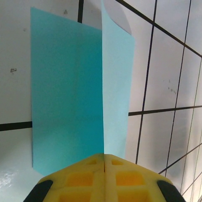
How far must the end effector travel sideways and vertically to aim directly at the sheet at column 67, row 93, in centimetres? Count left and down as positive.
(+2.4, -2.6)
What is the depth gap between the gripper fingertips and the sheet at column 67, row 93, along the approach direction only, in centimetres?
3.8
